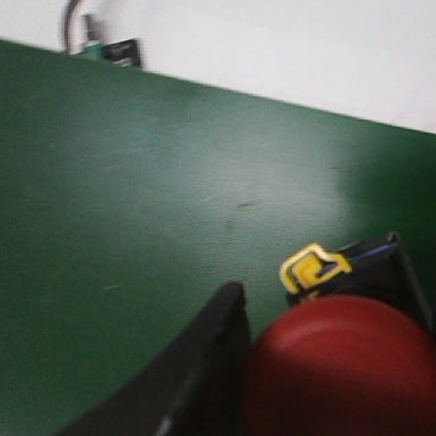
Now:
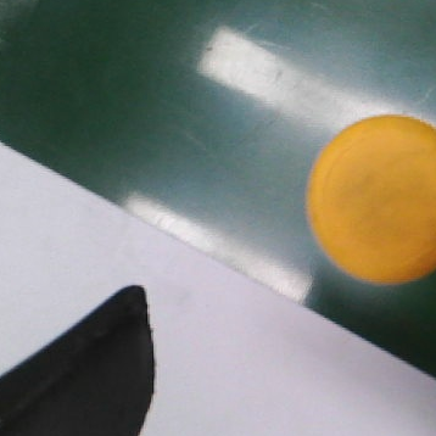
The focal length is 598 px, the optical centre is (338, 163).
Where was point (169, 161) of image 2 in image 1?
out of view
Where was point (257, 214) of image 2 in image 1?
out of view
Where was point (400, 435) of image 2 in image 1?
out of view
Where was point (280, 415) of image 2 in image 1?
out of view
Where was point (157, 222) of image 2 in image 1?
out of view
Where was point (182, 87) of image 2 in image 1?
out of view
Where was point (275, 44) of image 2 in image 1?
out of view
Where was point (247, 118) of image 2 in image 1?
out of view
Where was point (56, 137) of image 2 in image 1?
out of view
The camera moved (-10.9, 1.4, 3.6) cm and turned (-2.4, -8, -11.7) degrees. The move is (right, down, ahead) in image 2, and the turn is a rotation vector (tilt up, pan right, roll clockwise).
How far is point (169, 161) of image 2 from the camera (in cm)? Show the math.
In image 1: out of view, so can't triangulate
Estimated depth ≈ 22.8 cm
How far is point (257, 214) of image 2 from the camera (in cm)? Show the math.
In image 1: out of view, so can't triangulate
Estimated depth ≈ 22.0 cm
